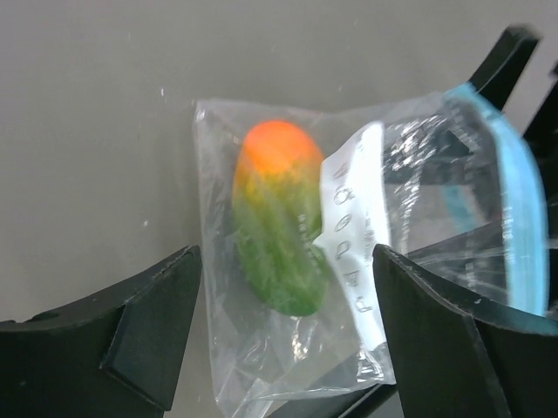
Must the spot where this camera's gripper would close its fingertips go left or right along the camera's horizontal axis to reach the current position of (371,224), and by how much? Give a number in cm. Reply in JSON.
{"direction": "right", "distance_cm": 4.1}

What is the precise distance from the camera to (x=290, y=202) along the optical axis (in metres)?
0.201

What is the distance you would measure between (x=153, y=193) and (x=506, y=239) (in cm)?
19.5

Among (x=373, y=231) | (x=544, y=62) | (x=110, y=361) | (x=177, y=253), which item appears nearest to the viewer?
(x=110, y=361)

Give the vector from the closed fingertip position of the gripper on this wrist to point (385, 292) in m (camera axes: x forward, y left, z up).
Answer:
(-0.020, -0.038, -0.012)

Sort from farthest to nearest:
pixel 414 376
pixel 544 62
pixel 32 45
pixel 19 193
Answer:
pixel 544 62, pixel 32 45, pixel 19 193, pixel 414 376

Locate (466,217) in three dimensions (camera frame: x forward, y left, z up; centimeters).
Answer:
(16.0, -8.6, -0.4)

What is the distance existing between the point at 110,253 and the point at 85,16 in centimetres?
16.2

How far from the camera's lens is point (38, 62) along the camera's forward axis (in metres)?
0.210

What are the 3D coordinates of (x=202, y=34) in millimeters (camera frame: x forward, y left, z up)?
(258, 62, 134)

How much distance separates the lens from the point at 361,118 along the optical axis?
0.300 m

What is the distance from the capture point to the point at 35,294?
0.603ft

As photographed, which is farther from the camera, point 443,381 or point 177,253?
point 177,253

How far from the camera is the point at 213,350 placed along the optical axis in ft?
0.696

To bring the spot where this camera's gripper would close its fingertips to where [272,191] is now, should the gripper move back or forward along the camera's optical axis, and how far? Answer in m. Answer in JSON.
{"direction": "forward", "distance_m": 0.054}

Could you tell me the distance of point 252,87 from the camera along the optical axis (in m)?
0.265

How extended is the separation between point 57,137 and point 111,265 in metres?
0.085

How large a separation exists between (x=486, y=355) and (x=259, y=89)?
0.801ft

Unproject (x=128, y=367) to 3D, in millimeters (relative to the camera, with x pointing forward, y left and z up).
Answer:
(84, 38, -39)

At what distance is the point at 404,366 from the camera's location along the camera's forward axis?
0.357ft

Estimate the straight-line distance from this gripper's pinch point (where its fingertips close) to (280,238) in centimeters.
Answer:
5.2

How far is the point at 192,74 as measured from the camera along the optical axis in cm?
24.8

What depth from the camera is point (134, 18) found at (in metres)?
0.240

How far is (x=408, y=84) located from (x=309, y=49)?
10.8 cm

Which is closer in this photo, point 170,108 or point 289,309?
point 289,309

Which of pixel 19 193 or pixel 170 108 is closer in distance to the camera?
pixel 19 193

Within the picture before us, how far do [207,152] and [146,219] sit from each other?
0.062 meters
